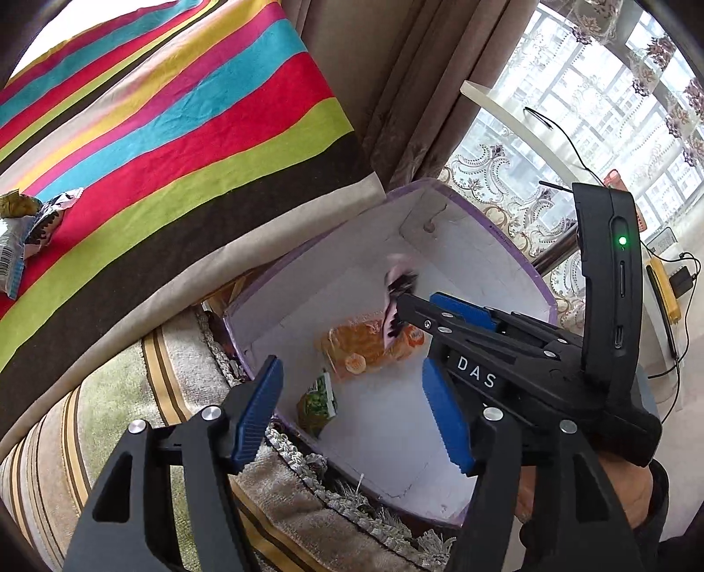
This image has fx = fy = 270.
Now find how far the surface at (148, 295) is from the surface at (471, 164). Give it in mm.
1114
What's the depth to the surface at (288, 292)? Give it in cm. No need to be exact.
26
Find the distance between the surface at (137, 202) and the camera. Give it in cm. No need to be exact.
16
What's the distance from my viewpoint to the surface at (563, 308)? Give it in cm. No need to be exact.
88
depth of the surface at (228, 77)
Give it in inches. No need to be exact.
8
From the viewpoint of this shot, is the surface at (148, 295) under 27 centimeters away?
Yes.
